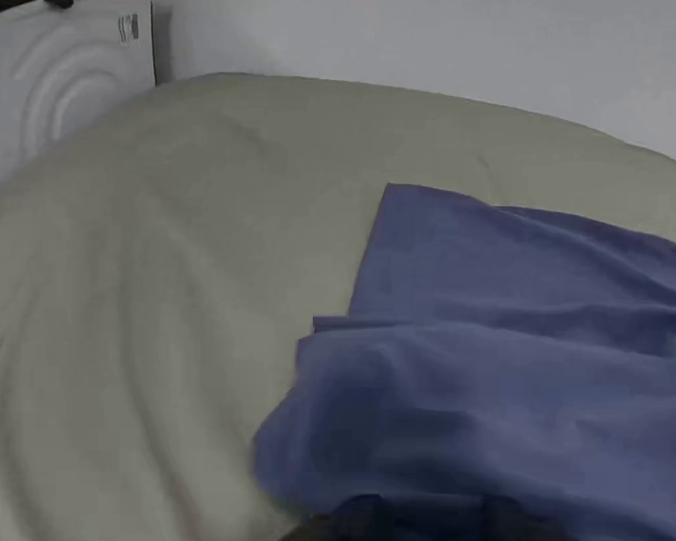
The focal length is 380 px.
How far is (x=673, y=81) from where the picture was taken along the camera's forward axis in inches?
23.79

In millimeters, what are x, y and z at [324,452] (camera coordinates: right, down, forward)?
(-7, 64, 123)

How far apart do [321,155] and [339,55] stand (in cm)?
70.3

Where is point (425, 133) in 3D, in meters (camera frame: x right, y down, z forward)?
(0.105, -0.182, 0.469)

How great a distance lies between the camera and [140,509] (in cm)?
11.6

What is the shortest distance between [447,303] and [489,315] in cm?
2.4

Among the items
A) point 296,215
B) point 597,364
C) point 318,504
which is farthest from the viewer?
point 296,215

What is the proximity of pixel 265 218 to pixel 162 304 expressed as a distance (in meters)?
0.10

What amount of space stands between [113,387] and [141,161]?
12.97 inches

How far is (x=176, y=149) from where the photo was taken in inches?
16.89

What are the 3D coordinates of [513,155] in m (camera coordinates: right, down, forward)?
(0.212, -0.156, 0.433)

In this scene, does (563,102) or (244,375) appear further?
(563,102)

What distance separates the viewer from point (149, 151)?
432 millimetres

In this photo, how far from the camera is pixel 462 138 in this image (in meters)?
0.47

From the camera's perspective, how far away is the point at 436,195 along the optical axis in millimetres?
295

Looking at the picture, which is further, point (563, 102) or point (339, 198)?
point (563, 102)

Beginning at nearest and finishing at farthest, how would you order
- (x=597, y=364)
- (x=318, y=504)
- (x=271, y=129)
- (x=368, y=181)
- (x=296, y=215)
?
1. (x=318, y=504)
2. (x=597, y=364)
3. (x=296, y=215)
4. (x=368, y=181)
5. (x=271, y=129)

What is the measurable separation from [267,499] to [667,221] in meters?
0.48

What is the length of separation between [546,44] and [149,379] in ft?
3.24

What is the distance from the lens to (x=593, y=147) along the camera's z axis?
55.3cm

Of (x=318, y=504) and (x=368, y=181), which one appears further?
(x=368, y=181)

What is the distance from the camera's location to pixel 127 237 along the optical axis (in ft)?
0.89

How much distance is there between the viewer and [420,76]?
34.47 inches
